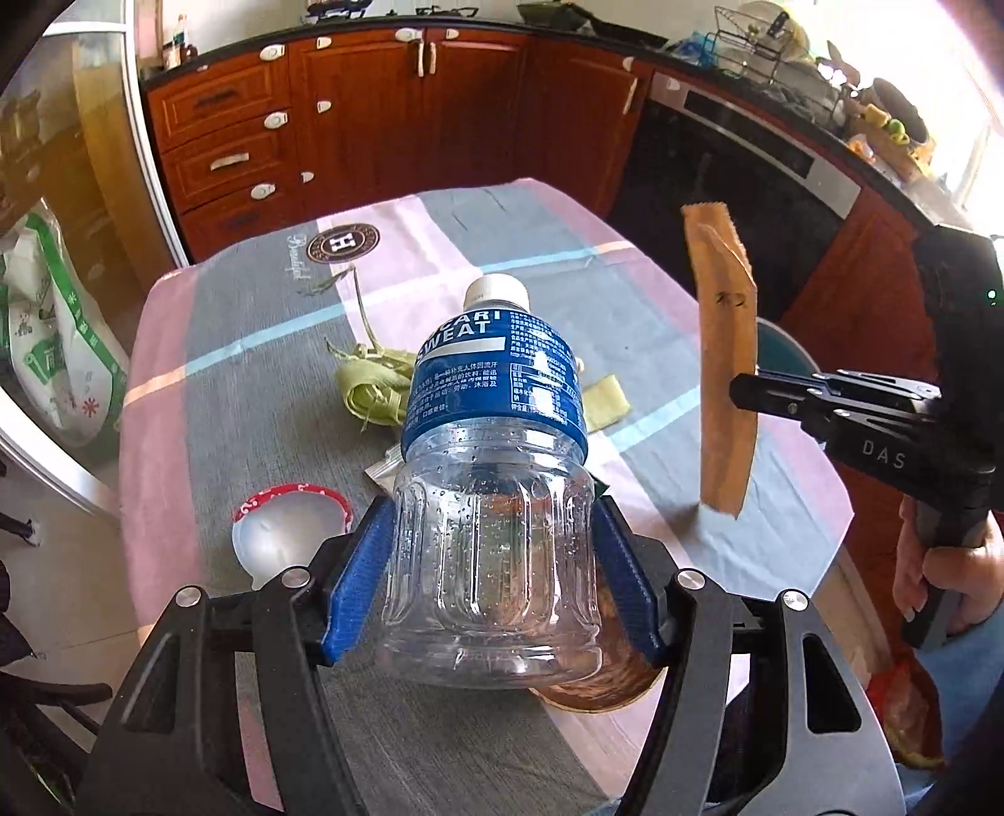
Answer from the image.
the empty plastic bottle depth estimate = 114 millimeters
